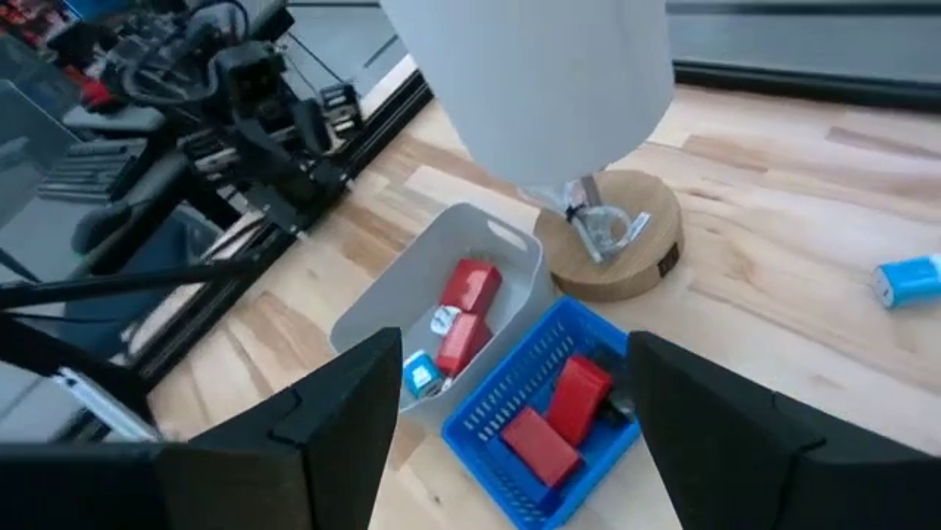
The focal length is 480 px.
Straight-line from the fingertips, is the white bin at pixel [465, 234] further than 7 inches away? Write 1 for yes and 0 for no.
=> 1
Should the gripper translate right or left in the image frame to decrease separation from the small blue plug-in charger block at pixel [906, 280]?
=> Right.
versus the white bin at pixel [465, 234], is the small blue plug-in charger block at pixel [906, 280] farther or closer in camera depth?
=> Closer.
